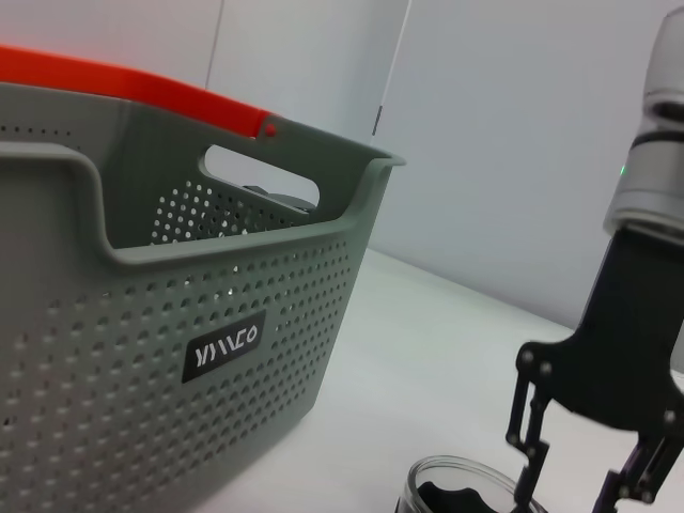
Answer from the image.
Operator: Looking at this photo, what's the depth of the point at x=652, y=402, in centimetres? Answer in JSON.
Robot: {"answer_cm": 30.9}
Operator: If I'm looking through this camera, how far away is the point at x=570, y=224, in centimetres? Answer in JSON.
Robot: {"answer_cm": 86.0}
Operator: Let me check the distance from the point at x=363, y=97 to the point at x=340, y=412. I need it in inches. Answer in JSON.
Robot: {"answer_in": 20.4}
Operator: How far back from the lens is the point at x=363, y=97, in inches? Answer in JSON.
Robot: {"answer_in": 34.8}
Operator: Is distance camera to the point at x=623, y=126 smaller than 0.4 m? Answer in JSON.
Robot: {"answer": false}
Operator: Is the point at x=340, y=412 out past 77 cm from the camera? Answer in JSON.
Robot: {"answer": false}
